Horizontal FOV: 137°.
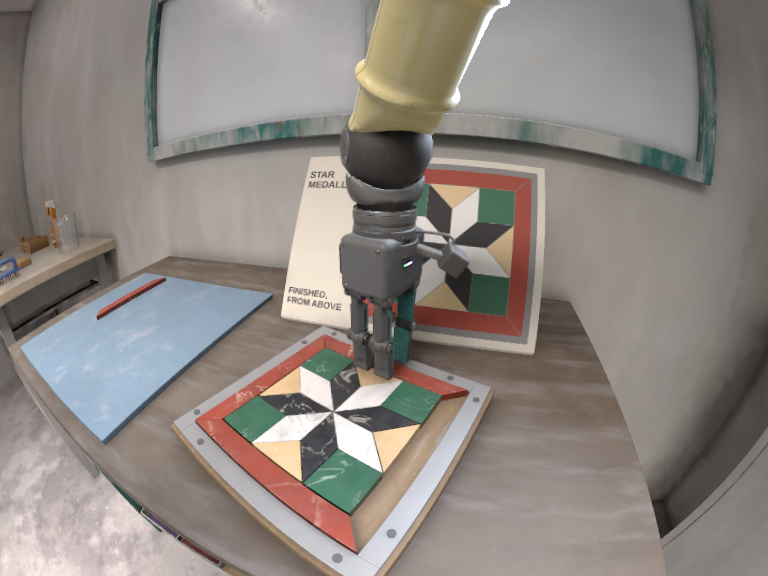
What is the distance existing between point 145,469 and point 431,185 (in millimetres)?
558

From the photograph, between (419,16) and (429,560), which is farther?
(429,560)

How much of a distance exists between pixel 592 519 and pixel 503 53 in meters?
0.692

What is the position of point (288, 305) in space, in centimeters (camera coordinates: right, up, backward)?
(-16.5, -3.0, -53.7)

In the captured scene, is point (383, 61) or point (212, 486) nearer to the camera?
point (383, 61)

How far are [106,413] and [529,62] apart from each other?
33.94 inches

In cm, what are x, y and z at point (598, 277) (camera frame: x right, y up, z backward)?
(45.4, 2.2, -57.3)

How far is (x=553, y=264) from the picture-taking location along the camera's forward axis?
593 millimetres

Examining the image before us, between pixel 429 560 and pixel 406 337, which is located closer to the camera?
pixel 429 560

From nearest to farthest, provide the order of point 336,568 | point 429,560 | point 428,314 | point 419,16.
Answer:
point 419,16
point 336,568
point 429,560
point 428,314

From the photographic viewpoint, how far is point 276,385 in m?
0.346

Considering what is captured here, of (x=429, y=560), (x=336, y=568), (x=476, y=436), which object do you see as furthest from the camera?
(x=476, y=436)

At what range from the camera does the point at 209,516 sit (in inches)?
8.18

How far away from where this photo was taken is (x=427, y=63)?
0.553ft

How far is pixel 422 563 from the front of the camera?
7.34 inches

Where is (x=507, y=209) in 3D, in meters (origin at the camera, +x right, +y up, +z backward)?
(0.195, 0.124, -0.470)

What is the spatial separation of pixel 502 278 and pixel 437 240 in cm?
11.6

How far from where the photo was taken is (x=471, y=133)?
1.687 feet

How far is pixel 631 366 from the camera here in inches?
24.49

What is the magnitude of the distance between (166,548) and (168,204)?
1189 mm

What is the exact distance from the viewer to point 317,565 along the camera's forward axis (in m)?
0.171

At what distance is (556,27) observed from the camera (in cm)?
39.3

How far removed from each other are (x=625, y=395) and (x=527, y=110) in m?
0.745
